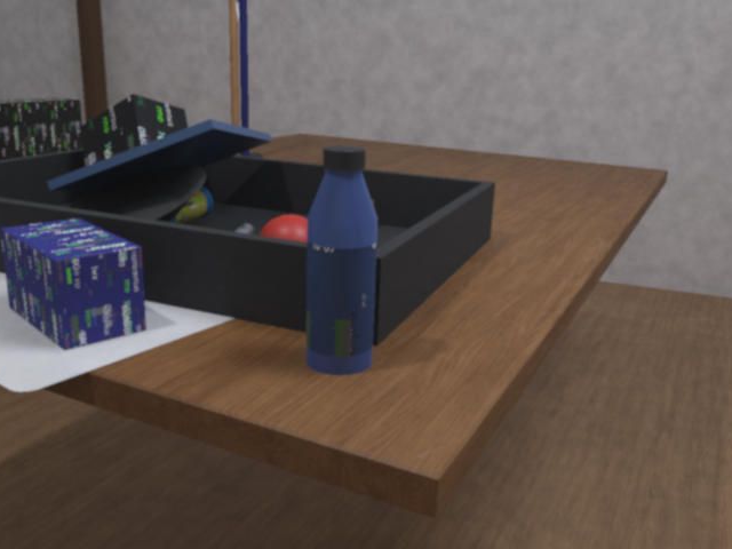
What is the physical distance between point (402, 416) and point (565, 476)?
1.211 m

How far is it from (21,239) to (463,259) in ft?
1.492

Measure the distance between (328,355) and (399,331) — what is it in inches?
4.27

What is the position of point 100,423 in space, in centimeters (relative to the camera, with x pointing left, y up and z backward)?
(63.1, -35.4, -171.3)

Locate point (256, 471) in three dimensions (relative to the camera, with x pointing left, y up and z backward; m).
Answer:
(0.234, -0.423, -1.540)

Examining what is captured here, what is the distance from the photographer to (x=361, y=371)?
0.537m

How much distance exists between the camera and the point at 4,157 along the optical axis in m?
2.289

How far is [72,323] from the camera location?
554mm

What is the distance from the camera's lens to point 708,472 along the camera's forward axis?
1588 mm

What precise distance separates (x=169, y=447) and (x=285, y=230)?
42.56 inches

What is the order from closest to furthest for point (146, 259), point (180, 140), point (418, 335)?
point (418, 335), point (146, 259), point (180, 140)

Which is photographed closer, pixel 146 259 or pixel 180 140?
pixel 146 259

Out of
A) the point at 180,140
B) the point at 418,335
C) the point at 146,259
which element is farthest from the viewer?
the point at 180,140

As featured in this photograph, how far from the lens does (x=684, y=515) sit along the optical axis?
1.436 m

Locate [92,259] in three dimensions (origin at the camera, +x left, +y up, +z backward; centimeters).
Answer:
(20.9, 1.2, -55.2)

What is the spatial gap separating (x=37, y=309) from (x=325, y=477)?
11.54 inches

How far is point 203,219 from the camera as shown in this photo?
3.198 feet

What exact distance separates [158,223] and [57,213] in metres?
0.112

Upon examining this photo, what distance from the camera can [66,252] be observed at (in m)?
0.555

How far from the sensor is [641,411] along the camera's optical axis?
6.097 ft

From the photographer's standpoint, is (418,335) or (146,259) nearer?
(418,335)

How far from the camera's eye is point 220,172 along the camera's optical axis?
1.057 m
